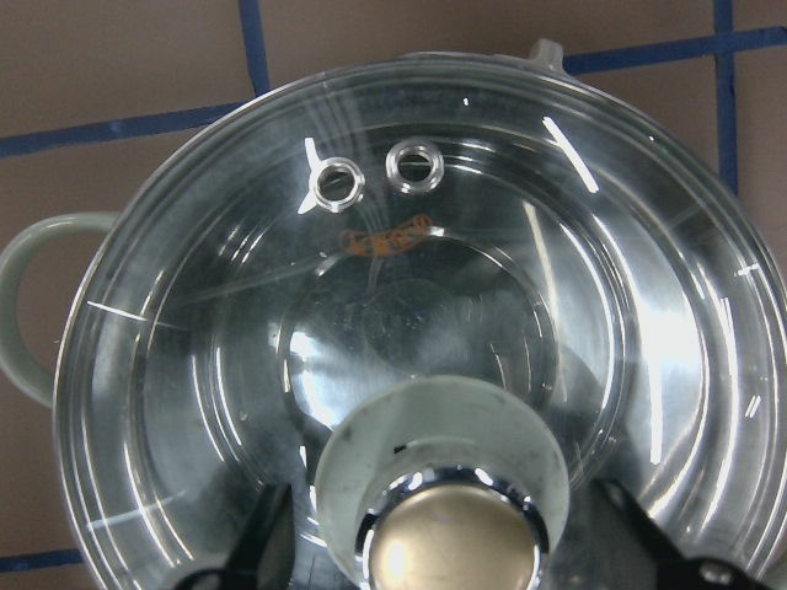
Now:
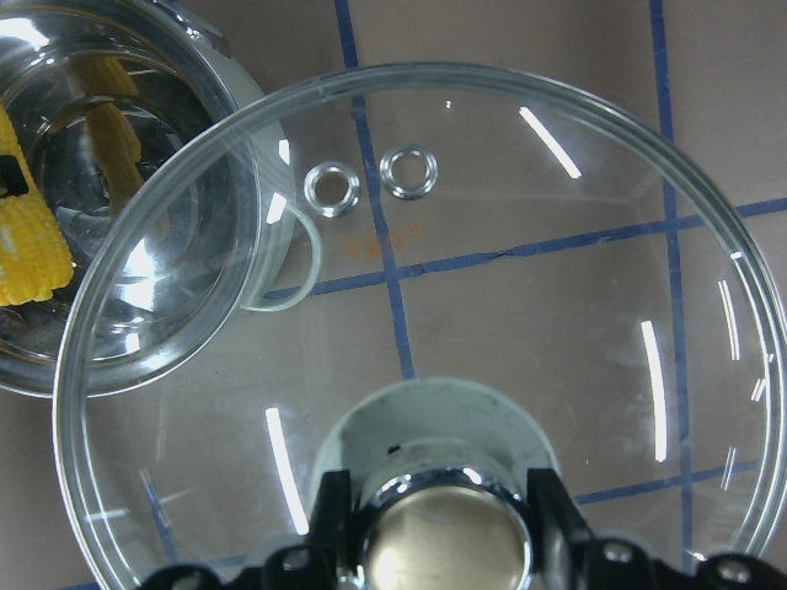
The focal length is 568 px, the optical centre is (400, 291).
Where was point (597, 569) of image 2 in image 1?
on the gripper
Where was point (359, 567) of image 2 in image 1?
moved
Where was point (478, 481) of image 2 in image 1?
moved
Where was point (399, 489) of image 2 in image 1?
moved
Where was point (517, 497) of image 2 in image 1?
moved
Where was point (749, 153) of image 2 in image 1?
out of view
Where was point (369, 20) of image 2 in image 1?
[764, 123]
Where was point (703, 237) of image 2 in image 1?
out of view
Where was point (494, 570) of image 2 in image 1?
moved
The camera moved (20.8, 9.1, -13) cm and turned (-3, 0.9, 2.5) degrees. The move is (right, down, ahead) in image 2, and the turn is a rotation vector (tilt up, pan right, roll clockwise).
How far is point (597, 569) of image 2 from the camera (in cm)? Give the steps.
In image 1: it moves with the camera, so can't triangulate
Depth by eye ≈ 10.6 cm
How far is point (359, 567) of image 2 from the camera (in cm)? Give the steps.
In image 1: it moved, so can't triangulate
Depth by eye ≈ 13.3 cm
